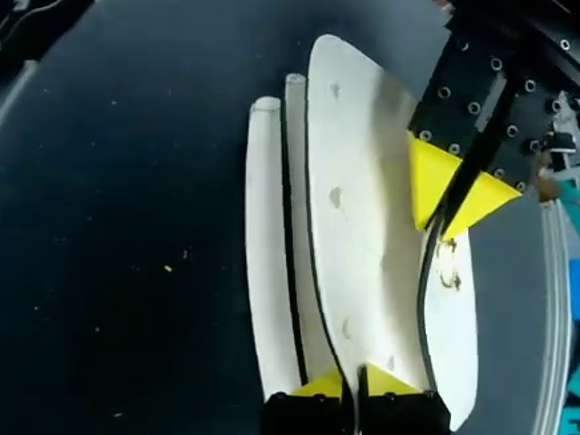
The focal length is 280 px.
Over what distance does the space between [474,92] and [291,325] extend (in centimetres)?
13.1

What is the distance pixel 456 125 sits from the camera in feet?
0.291

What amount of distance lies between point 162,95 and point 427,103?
0.449 ft

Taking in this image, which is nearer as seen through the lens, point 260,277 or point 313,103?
point 313,103

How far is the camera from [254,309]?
13.4cm

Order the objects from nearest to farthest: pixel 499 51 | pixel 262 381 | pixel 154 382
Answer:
pixel 499 51
pixel 154 382
pixel 262 381

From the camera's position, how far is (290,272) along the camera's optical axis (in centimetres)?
13.9

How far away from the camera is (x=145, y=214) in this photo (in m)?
0.124

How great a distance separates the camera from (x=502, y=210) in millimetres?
287

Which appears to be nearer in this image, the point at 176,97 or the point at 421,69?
the point at 176,97

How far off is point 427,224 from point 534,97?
0.075m

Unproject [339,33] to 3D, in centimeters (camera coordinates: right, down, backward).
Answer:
(3.5, -17.5, -22.3)

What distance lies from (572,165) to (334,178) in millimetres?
3154

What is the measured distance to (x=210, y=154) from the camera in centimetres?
14.6

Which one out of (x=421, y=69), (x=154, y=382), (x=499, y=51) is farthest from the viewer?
(x=421, y=69)

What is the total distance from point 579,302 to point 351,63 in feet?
2.848

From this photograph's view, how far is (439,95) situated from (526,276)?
1.190 ft

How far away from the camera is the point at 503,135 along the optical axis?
0.082 m

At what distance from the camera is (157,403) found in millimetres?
101

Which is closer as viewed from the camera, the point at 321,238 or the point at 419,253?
the point at 321,238

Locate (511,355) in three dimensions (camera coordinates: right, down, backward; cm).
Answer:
(26.2, 16.4, -23.1)

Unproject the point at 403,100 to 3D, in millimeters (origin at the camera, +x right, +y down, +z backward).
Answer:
(60, -69, -142)

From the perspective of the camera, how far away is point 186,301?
122mm
